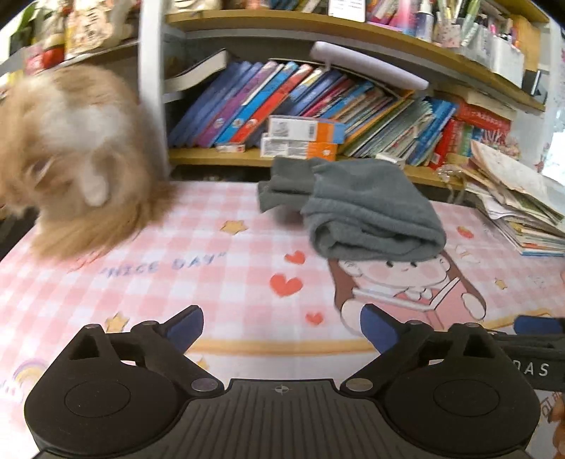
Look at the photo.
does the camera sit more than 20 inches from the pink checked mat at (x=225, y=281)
no
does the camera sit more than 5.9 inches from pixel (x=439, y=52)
yes
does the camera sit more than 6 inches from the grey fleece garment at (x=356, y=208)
yes
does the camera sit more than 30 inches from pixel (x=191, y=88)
no
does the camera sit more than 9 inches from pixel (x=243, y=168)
yes
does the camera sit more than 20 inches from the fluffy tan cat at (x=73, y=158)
no
